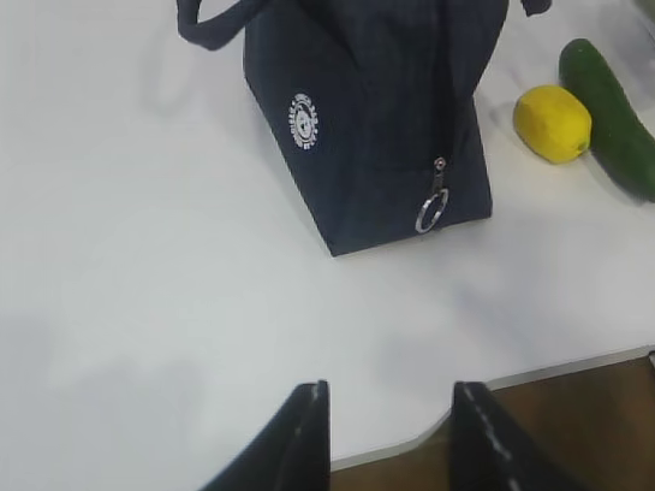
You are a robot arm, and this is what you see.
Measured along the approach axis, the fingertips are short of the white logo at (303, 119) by 271 mm.
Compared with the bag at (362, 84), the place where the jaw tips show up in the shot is lower.
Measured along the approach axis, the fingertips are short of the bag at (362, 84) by 218 mm.
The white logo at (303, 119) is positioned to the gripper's left.
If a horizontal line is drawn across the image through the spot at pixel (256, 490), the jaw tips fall above it.
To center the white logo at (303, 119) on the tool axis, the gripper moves 51 mm to the left and 28 mm up.
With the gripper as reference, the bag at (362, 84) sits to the left.
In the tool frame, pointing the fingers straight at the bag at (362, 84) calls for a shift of 13 mm to the left and 52 mm up.
